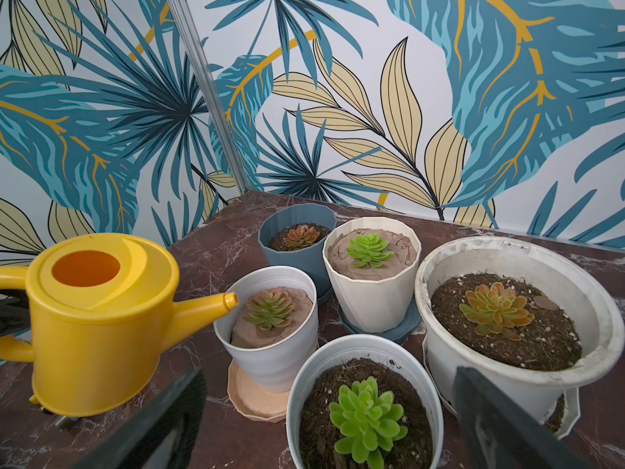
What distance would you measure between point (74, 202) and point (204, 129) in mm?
374

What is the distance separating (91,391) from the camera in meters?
0.228

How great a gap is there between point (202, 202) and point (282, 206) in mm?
274

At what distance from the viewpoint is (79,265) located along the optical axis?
226 mm

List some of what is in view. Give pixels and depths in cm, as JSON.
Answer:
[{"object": "pink-tinged succulent", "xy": [269, 310], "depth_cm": 34.4}, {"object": "faceted slate-blue pot", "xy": [291, 259], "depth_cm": 40.3}, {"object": "faceted cream pot", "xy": [369, 300], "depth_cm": 33.6}, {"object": "ribbed white pot", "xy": [271, 361], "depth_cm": 31.4}]

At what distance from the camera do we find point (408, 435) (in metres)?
0.225

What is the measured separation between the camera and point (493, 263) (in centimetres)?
31.5

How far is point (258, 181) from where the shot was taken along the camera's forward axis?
36.15 inches

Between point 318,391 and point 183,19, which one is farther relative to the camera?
point 183,19

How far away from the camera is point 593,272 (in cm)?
40.2

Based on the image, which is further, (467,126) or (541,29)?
(467,126)

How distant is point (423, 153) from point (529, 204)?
225 millimetres

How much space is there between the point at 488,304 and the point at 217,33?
0.825 meters

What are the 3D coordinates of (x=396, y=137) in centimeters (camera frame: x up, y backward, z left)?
(20.3, -57.5, -18.9)

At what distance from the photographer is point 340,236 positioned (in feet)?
1.375

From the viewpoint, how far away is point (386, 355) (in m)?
0.273

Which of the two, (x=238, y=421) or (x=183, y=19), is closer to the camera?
(x=238, y=421)

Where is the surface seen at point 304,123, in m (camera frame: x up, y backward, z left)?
(0.272, -0.689, 0.019)
